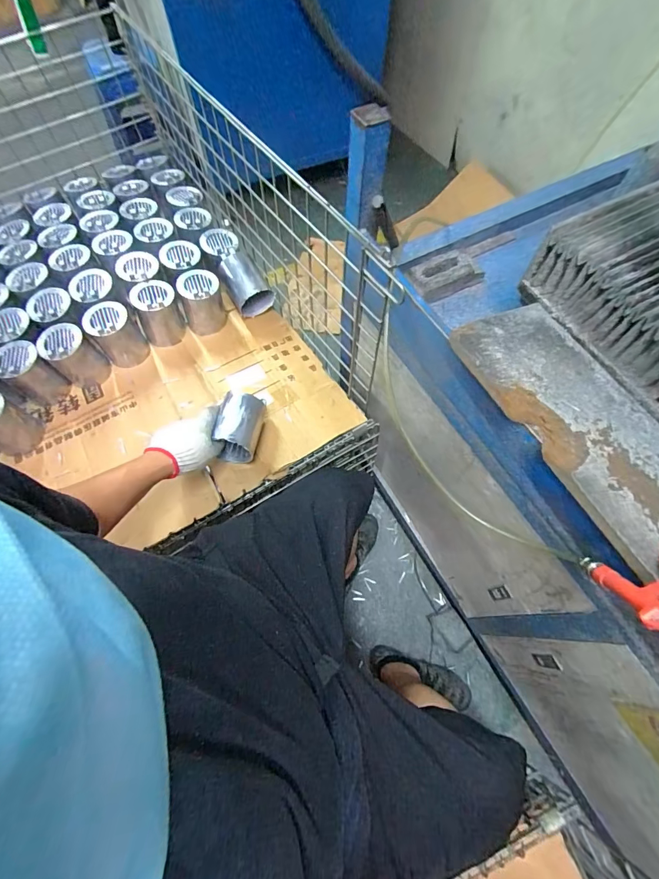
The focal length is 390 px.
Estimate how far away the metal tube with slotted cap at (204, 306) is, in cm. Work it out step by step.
Edge pixels: (191, 270), (215, 333)
Actual size ≈ 15.4 cm
Apparent size = sqrt((215 - 191)^2 + (333 - 270)^2) = 67 px
Depth = focal length * actual size / apparent size = 390 * 15.4 / 67 = 89.6 cm
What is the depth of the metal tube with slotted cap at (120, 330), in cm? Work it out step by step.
Edge pixels: (93, 305), (141, 364)
Actual size ≈ 16.3 cm
Apparent size = sqrt((141 - 93)^2 + (364 - 305)^2) = 76 px
Depth = focal length * actual size / apparent size = 390 * 16.3 / 76 = 83.6 cm
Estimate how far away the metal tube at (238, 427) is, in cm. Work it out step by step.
Edge pixels: (247, 393), (229, 463)
Actual size ≈ 14.0 cm
Apparent size = sqrt((247 - 229)^2 + (463 - 393)^2) = 72 px
Depth = focal length * actual size / apparent size = 390 * 14.0 / 72 = 75.8 cm
